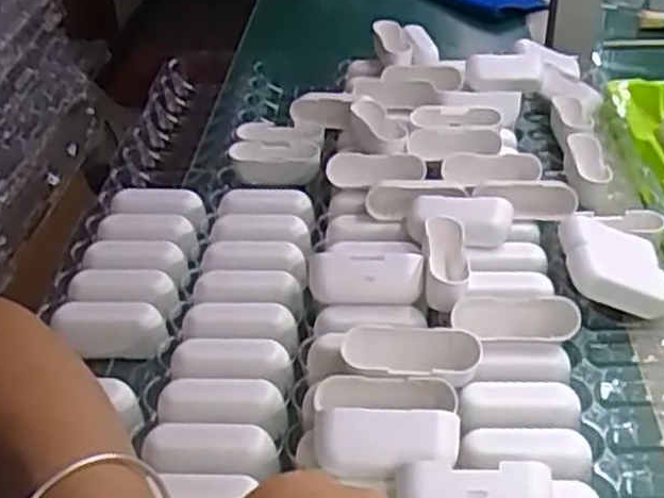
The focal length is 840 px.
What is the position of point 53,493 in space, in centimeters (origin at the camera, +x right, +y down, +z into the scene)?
(-8.5, 7.5, 25.9)

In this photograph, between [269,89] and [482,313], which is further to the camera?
[269,89]

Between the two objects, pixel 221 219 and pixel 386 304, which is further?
pixel 221 219

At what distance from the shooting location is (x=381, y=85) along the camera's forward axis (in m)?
0.68

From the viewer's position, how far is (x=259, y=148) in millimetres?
628

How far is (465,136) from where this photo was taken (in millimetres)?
581

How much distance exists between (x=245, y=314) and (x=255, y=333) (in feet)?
0.05

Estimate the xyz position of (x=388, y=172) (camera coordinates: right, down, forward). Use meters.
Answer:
(0.038, -0.050, 0.561)

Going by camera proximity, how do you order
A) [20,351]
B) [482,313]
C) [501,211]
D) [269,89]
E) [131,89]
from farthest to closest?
1. [131,89]
2. [269,89]
3. [501,211]
4. [482,313]
5. [20,351]

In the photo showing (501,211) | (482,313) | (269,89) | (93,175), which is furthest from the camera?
(93,175)

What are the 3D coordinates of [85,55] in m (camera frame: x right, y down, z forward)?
(-0.403, -0.316, 1.417)

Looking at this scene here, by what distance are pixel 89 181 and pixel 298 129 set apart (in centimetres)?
96.9

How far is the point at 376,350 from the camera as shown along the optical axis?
0.40 metres

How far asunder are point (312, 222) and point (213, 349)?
138mm

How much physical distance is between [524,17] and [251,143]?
16.62 inches

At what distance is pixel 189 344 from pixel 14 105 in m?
0.79

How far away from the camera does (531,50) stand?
708 mm

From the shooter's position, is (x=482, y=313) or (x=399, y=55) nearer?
(x=482, y=313)

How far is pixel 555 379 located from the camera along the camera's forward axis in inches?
16.73

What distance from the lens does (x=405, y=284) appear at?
466 mm

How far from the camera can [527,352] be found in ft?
1.44

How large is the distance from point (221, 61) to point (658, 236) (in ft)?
1.41

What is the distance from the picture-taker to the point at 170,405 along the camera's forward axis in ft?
1.38
